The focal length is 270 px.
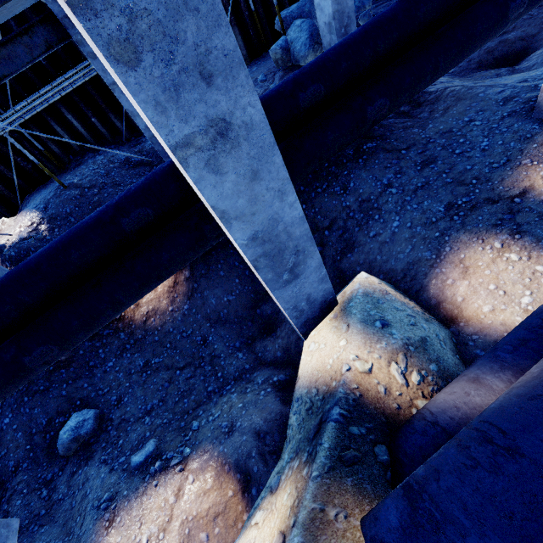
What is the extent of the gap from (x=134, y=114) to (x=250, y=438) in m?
6.11

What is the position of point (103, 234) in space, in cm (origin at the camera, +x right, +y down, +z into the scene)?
(-237, -52, 385)

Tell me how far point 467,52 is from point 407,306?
194 inches

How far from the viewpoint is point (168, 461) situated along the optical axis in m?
3.88

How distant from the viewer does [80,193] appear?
25.4 feet

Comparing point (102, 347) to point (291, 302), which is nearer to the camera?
point (291, 302)

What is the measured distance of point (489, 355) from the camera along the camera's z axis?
2.33 meters

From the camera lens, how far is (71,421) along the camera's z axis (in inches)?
194

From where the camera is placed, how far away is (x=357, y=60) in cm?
424

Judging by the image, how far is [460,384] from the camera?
2.24 metres

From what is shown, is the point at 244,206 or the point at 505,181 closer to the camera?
the point at 244,206

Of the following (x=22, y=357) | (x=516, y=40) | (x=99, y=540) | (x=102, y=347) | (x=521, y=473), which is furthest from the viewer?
(x=516, y=40)

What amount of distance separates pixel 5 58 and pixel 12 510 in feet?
23.9

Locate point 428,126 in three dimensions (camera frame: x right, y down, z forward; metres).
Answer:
(2.96, -2.73, 5.13)

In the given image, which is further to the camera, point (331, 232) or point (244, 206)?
point (331, 232)

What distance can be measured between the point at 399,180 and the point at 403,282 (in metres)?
1.82

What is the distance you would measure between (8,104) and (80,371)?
25.2ft

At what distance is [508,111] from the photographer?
457cm

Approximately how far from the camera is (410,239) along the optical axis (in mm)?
4230

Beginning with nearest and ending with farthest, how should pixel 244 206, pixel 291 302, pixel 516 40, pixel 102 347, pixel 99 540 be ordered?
1. pixel 244 206
2. pixel 291 302
3. pixel 99 540
4. pixel 102 347
5. pixel 516 40

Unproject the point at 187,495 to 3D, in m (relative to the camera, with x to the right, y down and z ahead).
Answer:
(-1.05, 2.81, 3.40)

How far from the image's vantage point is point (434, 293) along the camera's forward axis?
379 cm

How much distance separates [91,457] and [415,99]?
9.45 metres
